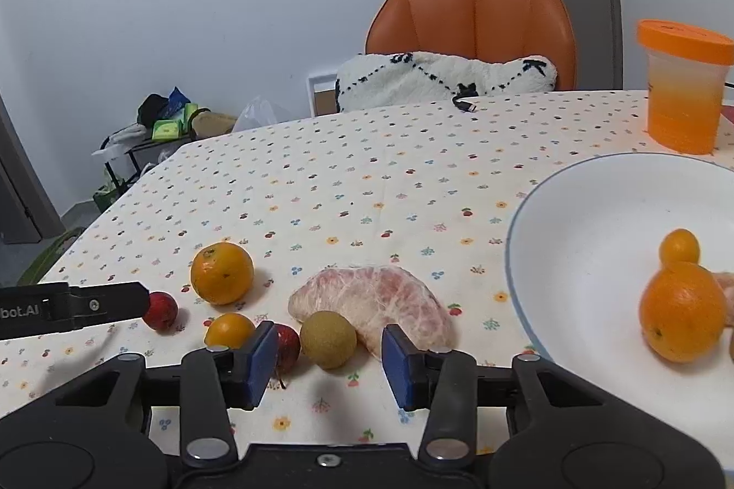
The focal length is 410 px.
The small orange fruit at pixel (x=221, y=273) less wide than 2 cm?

no

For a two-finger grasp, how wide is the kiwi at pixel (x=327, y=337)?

2.7 cm

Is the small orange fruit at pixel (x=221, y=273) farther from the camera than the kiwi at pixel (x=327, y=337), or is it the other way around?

the small orange fruit

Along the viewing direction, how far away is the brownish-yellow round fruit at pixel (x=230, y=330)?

19.8 cm

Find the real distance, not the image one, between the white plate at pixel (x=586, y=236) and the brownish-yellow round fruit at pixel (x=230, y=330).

19.6 cm

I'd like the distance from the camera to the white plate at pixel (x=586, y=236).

19.2 cm

